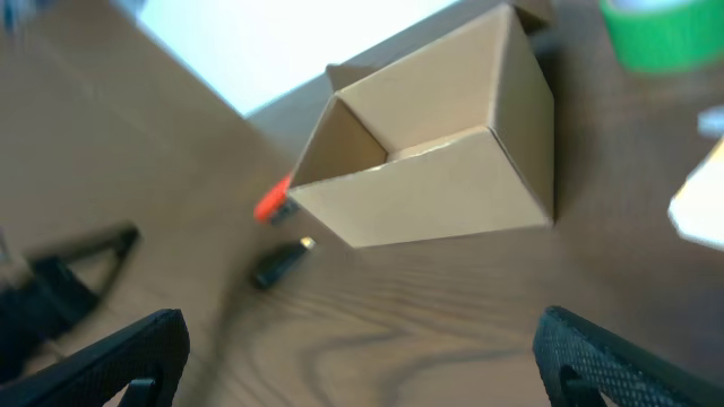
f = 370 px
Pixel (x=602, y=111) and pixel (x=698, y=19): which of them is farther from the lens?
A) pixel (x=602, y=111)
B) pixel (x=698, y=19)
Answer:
A)
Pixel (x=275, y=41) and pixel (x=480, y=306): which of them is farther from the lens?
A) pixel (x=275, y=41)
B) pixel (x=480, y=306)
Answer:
A)
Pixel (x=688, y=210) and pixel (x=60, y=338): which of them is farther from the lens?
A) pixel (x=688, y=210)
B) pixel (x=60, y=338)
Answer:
B)
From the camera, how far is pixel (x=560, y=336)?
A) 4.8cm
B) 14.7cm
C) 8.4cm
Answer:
C)
